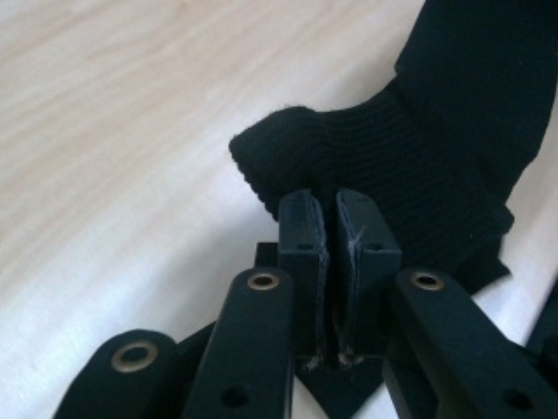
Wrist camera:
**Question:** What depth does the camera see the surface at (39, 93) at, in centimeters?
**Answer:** about 27.5 cm

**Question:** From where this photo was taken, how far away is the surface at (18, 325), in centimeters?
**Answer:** about 19.6 cm

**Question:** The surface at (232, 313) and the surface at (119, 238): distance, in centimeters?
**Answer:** about 18.0 cm

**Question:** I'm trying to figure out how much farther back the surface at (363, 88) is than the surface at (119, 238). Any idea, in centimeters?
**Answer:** about 7.0 cm

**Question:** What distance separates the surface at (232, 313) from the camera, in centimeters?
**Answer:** about 6.4 cm

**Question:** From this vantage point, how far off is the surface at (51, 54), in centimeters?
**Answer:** about 29.5 cm

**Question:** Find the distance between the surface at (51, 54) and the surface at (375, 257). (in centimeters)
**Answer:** about 32.2 cm

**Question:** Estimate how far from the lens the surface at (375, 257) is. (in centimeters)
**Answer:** about 7.4 cm

